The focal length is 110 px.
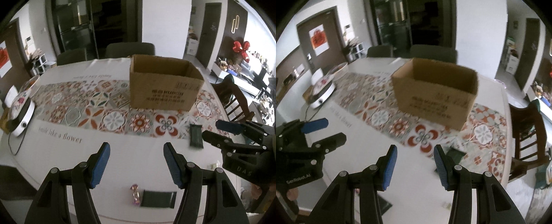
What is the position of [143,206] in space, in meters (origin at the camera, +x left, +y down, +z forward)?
(-0.017, 0.230, 0.198)

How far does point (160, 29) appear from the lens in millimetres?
972

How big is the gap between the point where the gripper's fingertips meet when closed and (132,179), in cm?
17.5

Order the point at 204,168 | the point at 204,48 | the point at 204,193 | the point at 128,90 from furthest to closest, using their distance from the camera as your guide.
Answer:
1. the point at 204,48
2. the point at 128,90
3. the point at 204,168
4. the point at 204,193

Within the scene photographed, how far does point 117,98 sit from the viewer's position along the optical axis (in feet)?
1.38

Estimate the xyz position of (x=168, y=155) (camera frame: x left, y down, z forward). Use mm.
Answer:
(-31, 37, 95)

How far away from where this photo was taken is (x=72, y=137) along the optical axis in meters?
0.32

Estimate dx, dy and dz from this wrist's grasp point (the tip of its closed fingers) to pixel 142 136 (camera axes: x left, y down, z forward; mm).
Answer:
(-19, 25, 193)

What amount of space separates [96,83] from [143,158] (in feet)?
1.38

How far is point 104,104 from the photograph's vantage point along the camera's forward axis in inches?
15.99

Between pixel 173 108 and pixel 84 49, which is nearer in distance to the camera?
pixel 173 108

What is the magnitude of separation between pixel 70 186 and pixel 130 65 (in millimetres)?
413

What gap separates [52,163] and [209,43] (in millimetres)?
3426

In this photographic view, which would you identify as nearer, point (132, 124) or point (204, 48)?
point (132, 124)

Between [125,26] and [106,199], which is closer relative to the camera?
[106,199]

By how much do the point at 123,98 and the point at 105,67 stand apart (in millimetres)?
332

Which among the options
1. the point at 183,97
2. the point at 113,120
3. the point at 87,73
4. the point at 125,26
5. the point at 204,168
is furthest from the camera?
the point at 125,26

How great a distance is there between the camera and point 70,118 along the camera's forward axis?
365 mm

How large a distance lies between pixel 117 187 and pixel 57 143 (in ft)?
0.85

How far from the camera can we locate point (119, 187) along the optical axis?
23.3cm

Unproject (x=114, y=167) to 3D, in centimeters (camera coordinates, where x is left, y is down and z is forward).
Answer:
(6.1, 13.9, 26.5)

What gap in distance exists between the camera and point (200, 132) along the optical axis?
0.32 metres

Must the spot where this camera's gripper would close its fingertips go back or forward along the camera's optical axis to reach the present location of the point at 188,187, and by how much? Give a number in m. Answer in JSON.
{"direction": "back", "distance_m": 0.080}

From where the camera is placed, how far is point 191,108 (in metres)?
0.39

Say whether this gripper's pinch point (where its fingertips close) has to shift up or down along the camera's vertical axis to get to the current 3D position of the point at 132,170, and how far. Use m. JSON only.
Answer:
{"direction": "down", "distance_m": 0.109}

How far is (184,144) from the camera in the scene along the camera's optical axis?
30.4 centimetres

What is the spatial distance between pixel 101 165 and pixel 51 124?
0.43m
